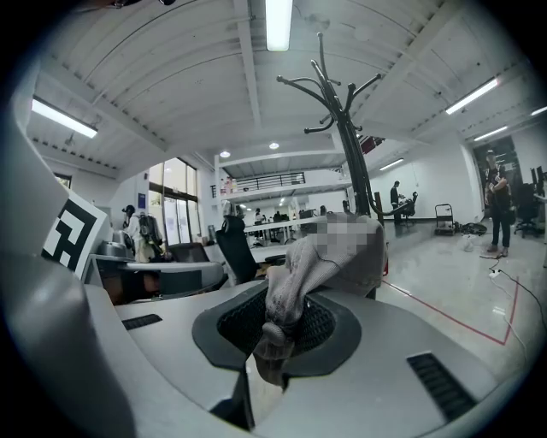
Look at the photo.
(1) Report the depth value at the spot at pixel column 294, row 167. Give it in feet. A rough figure will do.
Solution: Maybe 6 ft.
(2) Measure the straight-line distance from the spot at pixel column 180, row 216 to the spot at pixel column 180, row 186. Give it in feet. A rough figure will do.
Solution: Looks like 4 ft.
(3) Find the depth of the spot at pixel column 255, row 202. Give it in feet. A rough figure will do.
Solution: 7 ft or so.
(4) Estimate how far from the lens the spot at pixel column 318, row 122 is. Give it in feet. A rough figure will do.
Solution: Depth: 7 ft.
(5) Along the viewing direction, how far away is the spot at pixel column 180, row 216 in feet? A rough figure will do.
Solution: Estimated at 15 ft.
